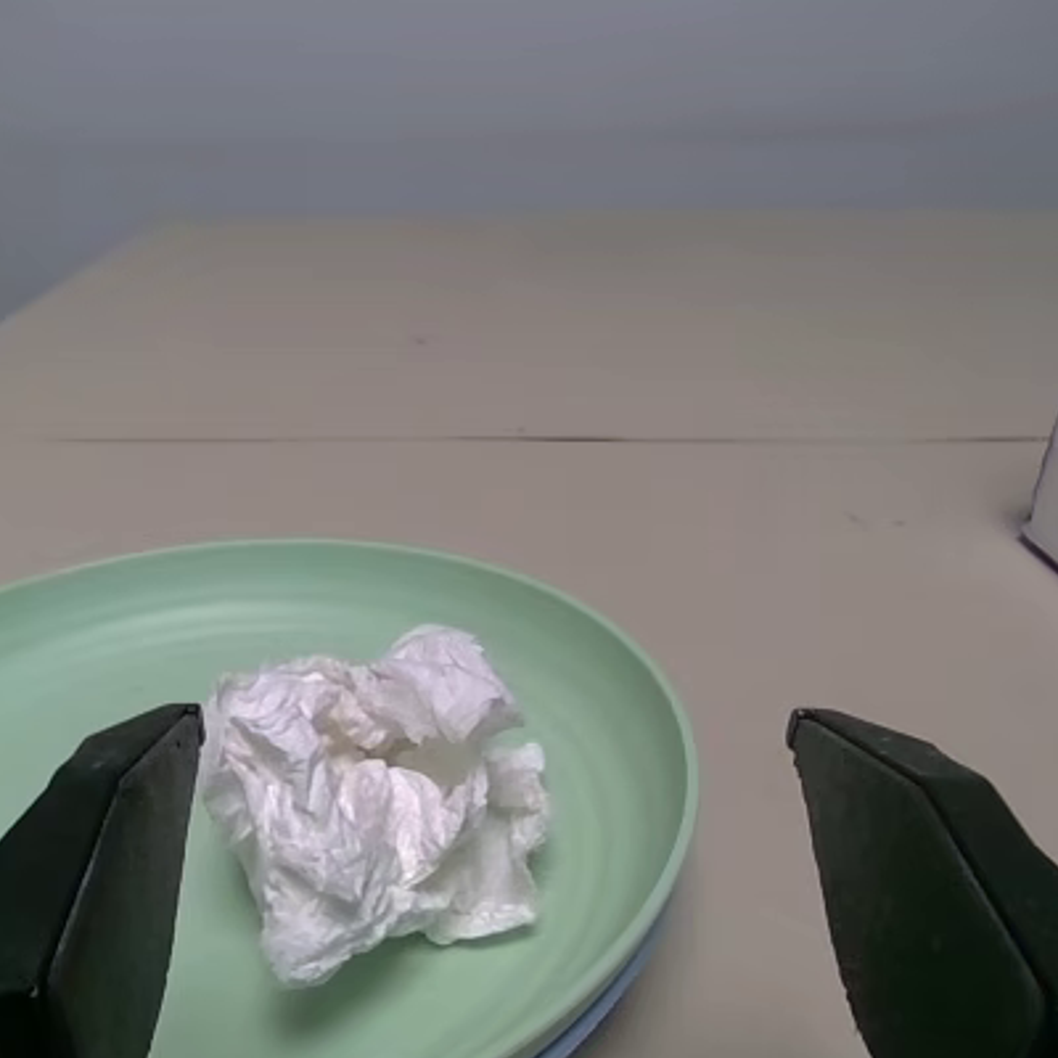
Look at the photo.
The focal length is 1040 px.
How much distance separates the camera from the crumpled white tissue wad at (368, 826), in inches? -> I'd say 6.1 in.
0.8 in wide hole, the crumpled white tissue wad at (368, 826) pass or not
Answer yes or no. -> no
